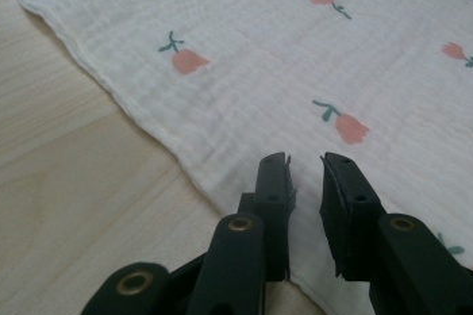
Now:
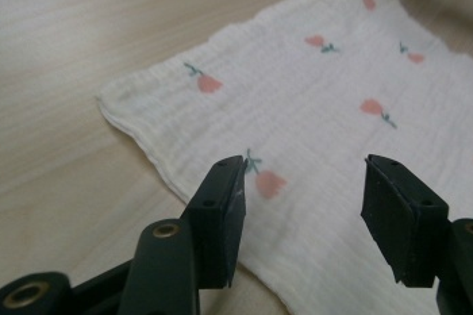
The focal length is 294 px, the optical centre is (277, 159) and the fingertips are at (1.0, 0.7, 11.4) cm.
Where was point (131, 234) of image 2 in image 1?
[155, 207]
